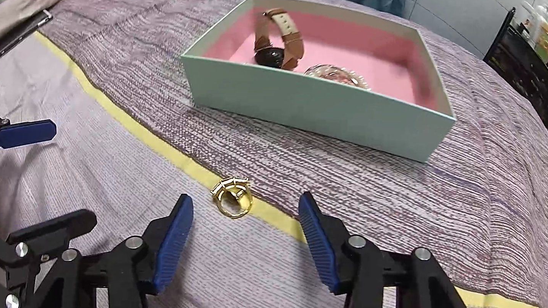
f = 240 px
Q1. Is the gold clasp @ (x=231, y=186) too wide to fit between gripper fingers that open to 0.9 cm?
(1) No
(2) Yes
A1. 2

Q2. What horizontal direction, left or right, takes the box @ (x=405, y=116) to the gold clasp in this picture?
(1) left
(2) right
A2. 1

Q3. Toward the gold clasp, does the box @ (x=405, y=116) need to move up or down in the image?
(1) up
(2) down
A3. 2

